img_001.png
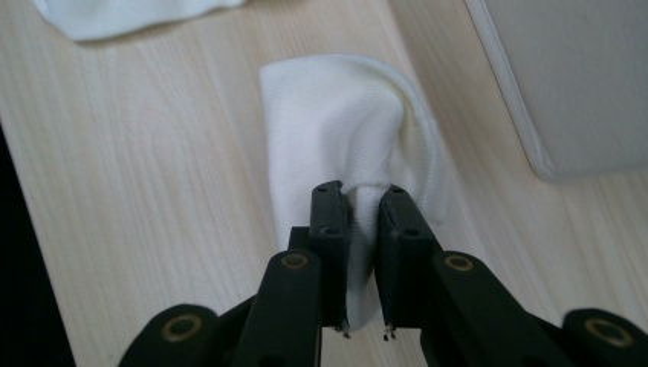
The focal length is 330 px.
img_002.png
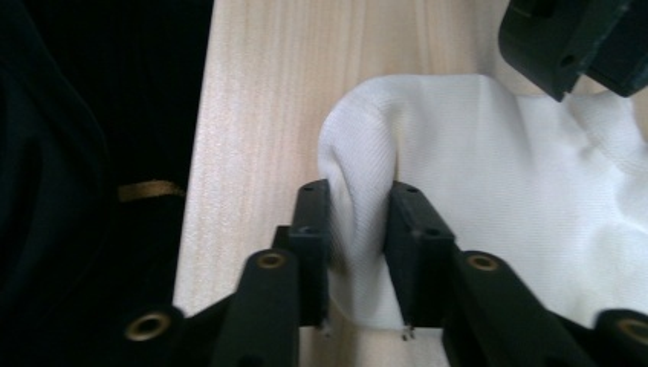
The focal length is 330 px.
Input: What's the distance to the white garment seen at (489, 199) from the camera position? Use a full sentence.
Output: The white garment seen at (489, 199) appears at a camera distance of 12.0cm.
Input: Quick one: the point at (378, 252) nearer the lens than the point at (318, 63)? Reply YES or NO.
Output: YES.
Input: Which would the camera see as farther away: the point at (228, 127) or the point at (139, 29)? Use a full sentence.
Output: Between the point at (228, 127) and the point at (139, 29), the greater distance from the camera belongs to the point at (139, 29).
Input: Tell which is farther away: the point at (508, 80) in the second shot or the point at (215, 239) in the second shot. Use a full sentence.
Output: Between the point at (508, 80) in the second shot and the point at (215, 239) in the second shot, the greater distance from the camera belongs to the point at (508, 80) in the second shot.
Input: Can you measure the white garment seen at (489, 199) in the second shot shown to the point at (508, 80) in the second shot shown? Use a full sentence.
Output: Going straight from the white garment seen at (489, 199) in the second shot shown to the point at (508, 80) in the second shot shown covers 5.0cm.
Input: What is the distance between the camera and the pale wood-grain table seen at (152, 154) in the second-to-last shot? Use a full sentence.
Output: The estimated depth of the pale wood-grain table seen at (152, 154) in the second-to-last shot from the camera is 16.4cm.
